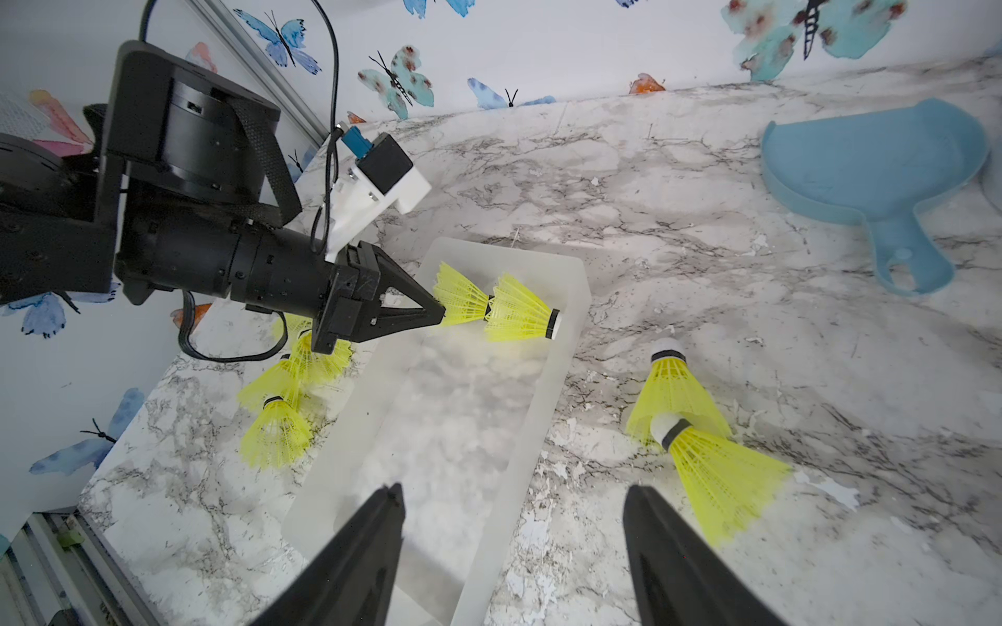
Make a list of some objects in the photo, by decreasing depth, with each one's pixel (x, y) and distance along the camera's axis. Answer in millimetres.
yellow shuttlecock: [281, 380], 397 mm
yellow shuttlecock: [279, 435], 371 mm
white plastic tray: [453, 416], 337 mm
yellow shuttlecock: [515, 313], 317 mm
blue dustpan: [878, 171], 295 mm
yellow shuttlecock: [669, 386], 243 mm
yellow shuttlecock: [728, 484], 215 mm

